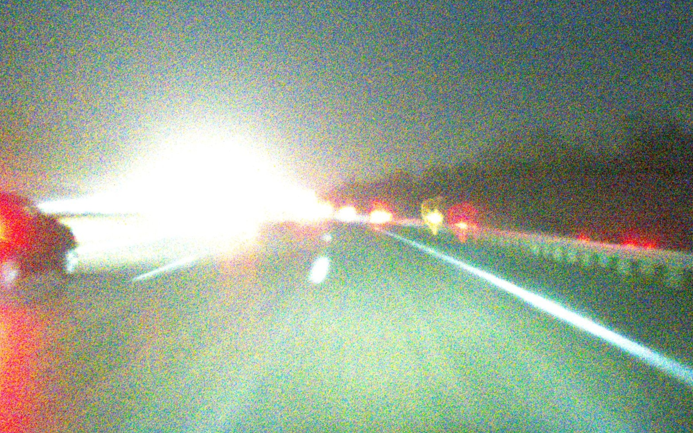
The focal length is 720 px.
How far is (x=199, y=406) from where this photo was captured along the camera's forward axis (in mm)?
5723

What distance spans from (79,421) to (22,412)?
0.51 m

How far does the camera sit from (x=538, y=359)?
7266 millimetres

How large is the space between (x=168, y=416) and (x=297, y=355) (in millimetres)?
2230

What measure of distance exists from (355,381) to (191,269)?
11465 millimetres

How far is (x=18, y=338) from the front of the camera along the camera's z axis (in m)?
8.56

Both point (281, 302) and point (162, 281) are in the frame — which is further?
point (162, 281)

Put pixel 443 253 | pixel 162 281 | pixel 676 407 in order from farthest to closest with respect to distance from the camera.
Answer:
pixel 443 253 > pixel 162 281 > pixel 676 407

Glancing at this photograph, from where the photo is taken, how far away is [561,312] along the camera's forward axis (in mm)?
10598

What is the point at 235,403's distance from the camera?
19.3ft

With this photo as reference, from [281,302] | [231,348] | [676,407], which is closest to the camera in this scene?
[676,407]

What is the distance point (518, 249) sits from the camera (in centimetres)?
2610

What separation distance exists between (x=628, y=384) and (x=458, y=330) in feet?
10.1

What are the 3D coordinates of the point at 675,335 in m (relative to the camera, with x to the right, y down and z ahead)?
(4.04, 1.39, 8.63)

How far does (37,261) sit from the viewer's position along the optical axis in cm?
1339

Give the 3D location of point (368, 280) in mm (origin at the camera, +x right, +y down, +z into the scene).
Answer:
(470, 1252, 14836)

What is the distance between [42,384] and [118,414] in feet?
4.34

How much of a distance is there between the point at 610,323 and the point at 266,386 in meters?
5.10

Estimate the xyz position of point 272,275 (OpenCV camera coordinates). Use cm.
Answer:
(-158, 122, 1562)

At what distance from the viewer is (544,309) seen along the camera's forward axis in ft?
34.5

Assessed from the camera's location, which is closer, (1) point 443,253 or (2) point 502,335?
(2) point 502,335

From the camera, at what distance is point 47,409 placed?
5.65 metres
